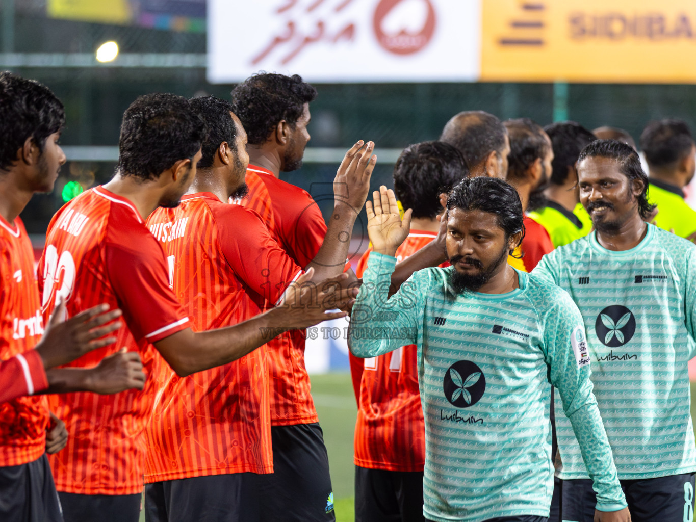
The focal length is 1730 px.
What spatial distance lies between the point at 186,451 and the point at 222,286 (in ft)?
2.05

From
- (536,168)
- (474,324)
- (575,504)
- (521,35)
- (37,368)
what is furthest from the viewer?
(521,35)

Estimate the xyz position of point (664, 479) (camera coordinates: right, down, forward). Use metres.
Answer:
(1.22, 0.84, 6.66)

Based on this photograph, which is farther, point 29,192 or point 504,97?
point 504,97

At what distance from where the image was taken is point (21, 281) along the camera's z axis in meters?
4.99

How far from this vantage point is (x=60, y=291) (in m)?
5.33

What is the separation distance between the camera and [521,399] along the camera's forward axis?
5.69 m

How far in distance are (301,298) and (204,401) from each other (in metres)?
0.82

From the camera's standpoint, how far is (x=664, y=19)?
25214 mm

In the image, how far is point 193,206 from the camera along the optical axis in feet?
20.9

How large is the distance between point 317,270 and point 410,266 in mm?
886

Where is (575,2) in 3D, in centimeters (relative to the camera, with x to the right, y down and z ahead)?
(332, -377, 2521)

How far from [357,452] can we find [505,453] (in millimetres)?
1789

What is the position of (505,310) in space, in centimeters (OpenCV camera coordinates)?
(53, 17, 579)

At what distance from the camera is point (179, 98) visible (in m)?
5.72

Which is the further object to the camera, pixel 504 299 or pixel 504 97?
pixel 504 97

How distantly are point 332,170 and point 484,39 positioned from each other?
9.73ft

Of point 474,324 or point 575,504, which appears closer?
point 474,324

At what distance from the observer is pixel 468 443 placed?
5651mm

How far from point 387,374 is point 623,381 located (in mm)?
1025

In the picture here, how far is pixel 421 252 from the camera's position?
7096mm

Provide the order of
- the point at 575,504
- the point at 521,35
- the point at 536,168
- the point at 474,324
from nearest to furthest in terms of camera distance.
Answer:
the point at 474,324 < the point at 575,504 < the point at 536,168 < the point at 521,35

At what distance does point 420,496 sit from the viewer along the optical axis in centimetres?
710
